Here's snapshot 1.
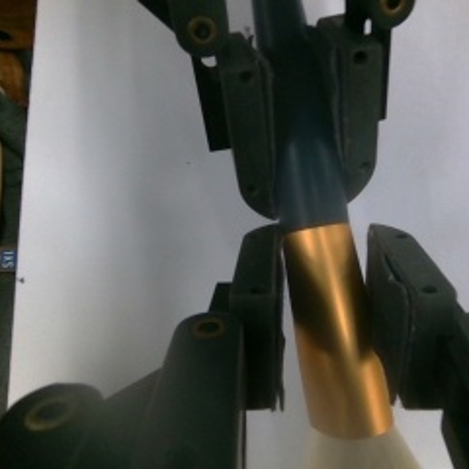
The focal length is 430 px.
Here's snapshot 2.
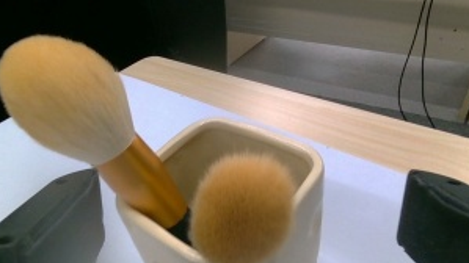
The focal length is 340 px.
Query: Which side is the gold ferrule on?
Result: left
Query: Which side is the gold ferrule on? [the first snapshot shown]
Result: right
